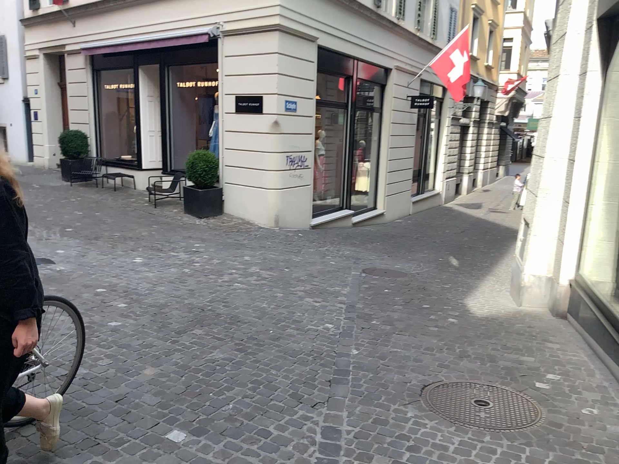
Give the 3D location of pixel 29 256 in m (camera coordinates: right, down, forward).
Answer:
(-0.99, 0.09, 1.85)

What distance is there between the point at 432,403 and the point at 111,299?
3.13 meters

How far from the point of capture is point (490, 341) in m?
4.56

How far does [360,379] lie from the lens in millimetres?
3621

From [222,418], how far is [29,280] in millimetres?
1461

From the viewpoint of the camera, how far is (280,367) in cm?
372

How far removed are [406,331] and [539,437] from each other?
1921 mm

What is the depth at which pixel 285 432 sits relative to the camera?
2805 millimetres

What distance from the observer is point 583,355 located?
13.9 ft

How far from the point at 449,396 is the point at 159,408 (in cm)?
185

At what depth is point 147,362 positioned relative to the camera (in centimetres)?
357

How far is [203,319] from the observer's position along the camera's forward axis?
4621 millimetres

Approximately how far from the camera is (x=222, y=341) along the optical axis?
4.13 meters

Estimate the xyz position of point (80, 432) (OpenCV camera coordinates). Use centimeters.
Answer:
(-115, 102, 262)

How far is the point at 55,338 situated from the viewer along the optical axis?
3855mm

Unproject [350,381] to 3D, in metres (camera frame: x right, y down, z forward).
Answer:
(0.32, 1.04, 3.57)
